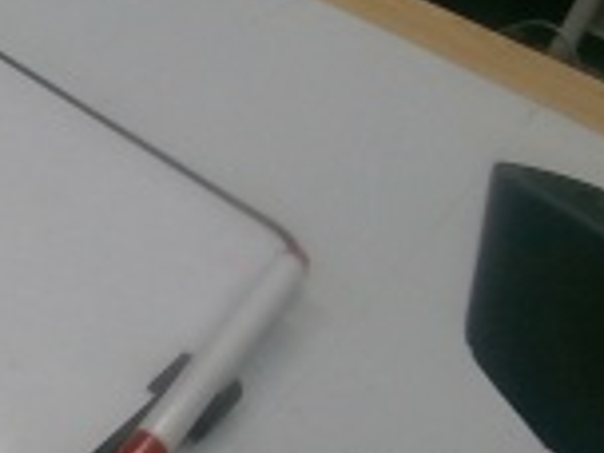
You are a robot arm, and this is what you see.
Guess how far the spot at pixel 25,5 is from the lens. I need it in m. about 0.350 meters
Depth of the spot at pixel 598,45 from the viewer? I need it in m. about 1.668 meters
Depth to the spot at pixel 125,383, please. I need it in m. about 0.215 meters
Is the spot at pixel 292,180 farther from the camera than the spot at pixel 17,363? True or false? true
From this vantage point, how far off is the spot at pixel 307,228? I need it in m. about 0.291 meters
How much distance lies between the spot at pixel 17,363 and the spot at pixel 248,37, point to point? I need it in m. about 0.210 meters
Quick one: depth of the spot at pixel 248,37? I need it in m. about 0.377 meters
